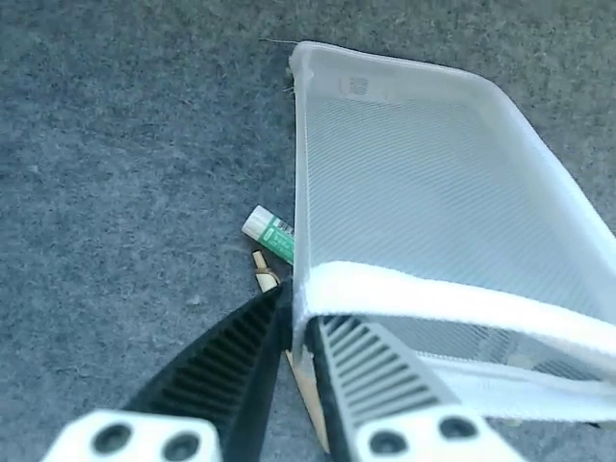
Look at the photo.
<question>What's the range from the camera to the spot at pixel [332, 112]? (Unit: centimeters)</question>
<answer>26.8 cm</answer>
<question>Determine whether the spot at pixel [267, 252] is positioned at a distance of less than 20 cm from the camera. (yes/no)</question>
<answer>no</answer>
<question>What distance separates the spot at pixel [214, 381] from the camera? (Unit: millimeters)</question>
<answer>92 mm</answer>
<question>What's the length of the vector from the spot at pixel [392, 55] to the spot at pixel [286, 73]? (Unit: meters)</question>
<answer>0.070 m</answer>
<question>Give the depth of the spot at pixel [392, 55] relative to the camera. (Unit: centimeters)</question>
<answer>28.5 cm</answer>
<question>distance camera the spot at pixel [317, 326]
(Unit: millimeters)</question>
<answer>115 mm</answer>
